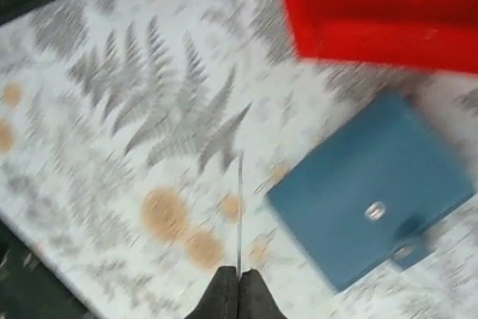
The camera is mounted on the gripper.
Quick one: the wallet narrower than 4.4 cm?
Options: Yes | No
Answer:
No
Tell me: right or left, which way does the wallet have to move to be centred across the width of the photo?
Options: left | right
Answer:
left
